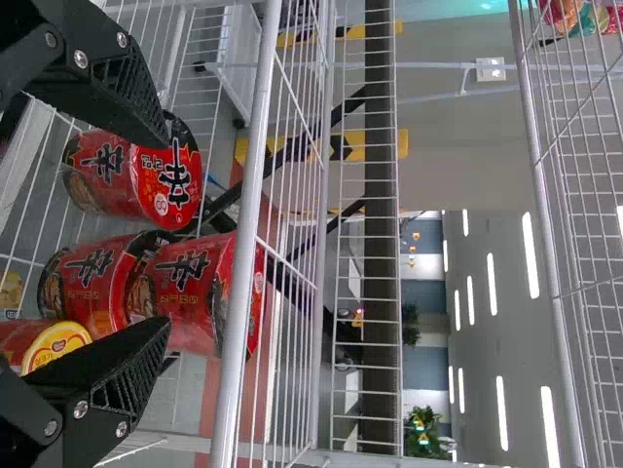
Which is further into the scene, the surface at [129, 257] or the surface at [168, 187]?
[1] the surface at [129, 257]
[2] the surface at [168, 187]
-> [2]
What distance separates the surface at [407, 46] from the camera?
[1] 2.577 metres
[2] 1.759 metres
-> [2]
How far off is the surface at [208, 424] from whoever took this picture?
[1] 1.530 metres
[2] 0.710 metres
-> [1]
Okay, the surface at [132, 310] versus the surface at [148, 171]: which one's closer to the camera?
[1] the surface at [132, 310]
[2] the surface at [148, 171]
-> [1]
So how far away from us is the surface at [490, 27] in this picture?
[1] 1.704 metres
[2] 6.002 metres
[3] 11.266 metres
[4] 3.198 metres
-> [1]
I'm wondering how far the surface at [148, 171] is from the surface at [490, 27].
[1] 1.811 metres
[2] 0.908 metres
[3] 3.612 metres
[4] 0.455 metres
-> [1]
I'm wondering how far the surface at [407, 46] is from the surface at [208, 424].
[1] 1.855 metres
[2] 2.998 metres
[3] 4.846 metres
[4] 7.832 metres
-> [1]
For the log: distance between the surface at [168, 187] and the surface at [132, 310]?
[1] 0.261 metres
[2] 0.435 metres
[3] 0.156 metres
-> [3]
